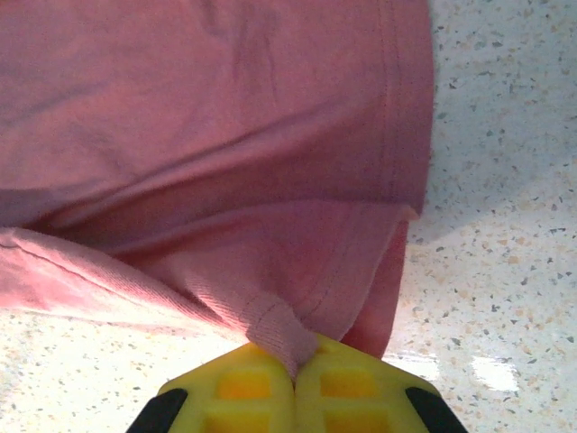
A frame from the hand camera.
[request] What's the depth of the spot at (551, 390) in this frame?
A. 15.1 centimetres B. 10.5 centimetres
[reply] A
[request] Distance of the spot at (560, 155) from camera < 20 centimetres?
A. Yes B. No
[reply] A
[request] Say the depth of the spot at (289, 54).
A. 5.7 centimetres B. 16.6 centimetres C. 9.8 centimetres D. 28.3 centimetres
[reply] B
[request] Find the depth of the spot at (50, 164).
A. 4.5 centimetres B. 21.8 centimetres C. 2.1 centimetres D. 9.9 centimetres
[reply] B
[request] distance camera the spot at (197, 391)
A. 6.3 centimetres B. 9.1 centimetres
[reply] A
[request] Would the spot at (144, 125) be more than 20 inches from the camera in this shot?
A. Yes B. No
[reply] B
